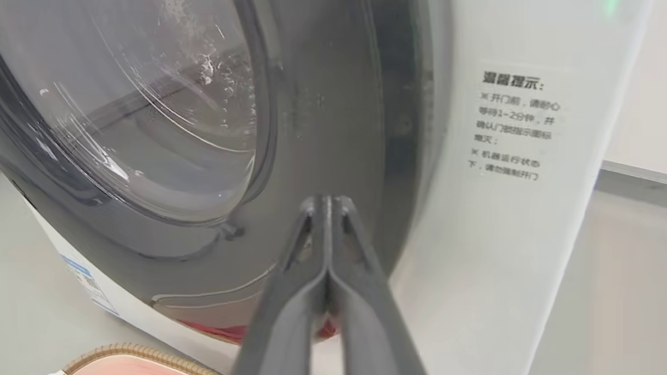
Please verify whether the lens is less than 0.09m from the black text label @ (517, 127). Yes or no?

No

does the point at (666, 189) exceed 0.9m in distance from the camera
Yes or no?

No

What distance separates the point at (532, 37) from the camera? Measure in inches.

About 4.5in

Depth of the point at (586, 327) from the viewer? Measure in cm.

About 60.3cm

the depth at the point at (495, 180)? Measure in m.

About 0.142m

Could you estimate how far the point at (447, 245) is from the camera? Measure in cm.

About 16.7cm

